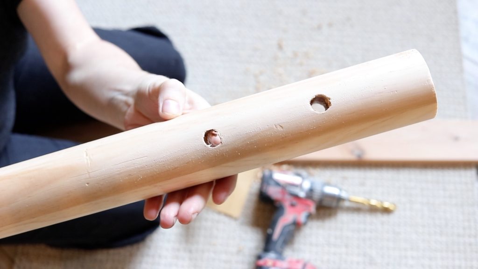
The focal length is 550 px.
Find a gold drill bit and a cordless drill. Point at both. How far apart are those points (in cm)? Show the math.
Gold drill bit: pixel (374, 203), depth ≈ 92.5 cm
Cordless drill: pixel (297, 212), depth ≈ 90.5 cm
Offset in the image plane ≈ 13.1 cm
Depth offset = 92.5 − 90.5 = 2.0 cm
Total distance = √(offset in the image plane² + depth offset²) = √(13.1² + 2.0²) = 13.3 cm
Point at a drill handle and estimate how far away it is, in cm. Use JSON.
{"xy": [280, 230], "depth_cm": 89.4}
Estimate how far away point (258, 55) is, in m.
1.03
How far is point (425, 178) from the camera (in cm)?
94.4
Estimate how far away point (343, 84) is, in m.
0.57
